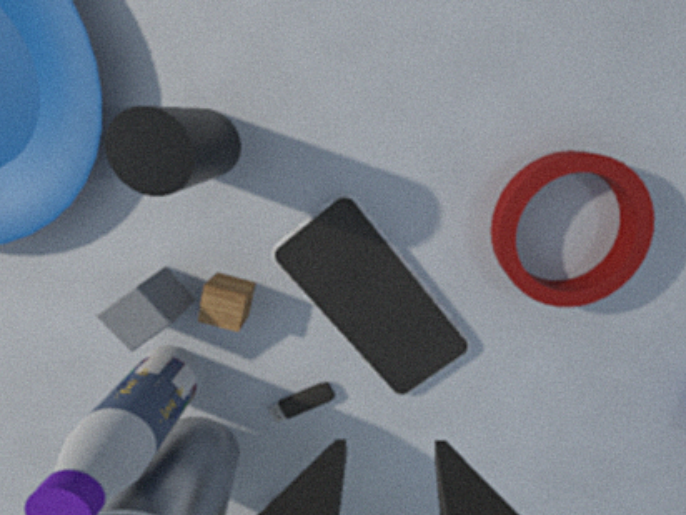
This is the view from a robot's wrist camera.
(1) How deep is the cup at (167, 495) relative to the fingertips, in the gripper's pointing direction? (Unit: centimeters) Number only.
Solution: 11.9
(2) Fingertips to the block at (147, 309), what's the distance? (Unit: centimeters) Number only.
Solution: 22.3
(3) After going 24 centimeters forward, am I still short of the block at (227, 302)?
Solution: No.
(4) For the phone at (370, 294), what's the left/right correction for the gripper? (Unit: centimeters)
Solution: left by 1.5
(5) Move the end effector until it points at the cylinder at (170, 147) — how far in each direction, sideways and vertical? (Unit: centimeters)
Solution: left by 10.3 and up by 7.1
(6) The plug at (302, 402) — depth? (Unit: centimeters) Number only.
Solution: 36.4
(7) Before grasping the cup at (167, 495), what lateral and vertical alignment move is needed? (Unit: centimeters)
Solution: left by 13.1 and down by 12.1
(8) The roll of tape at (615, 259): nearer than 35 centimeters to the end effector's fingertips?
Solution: Yes.
